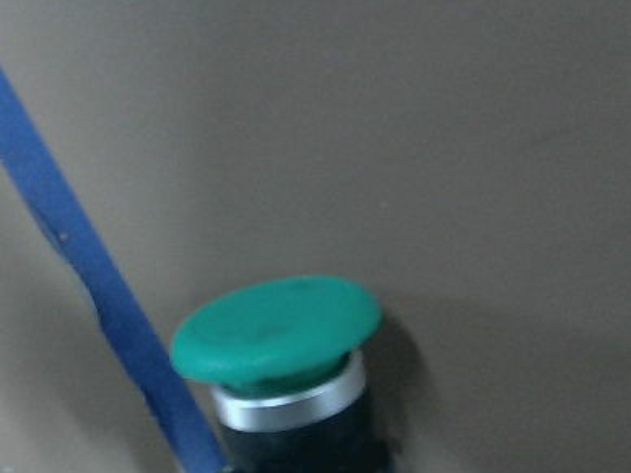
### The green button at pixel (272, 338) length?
Approx. 3.7 centimetres

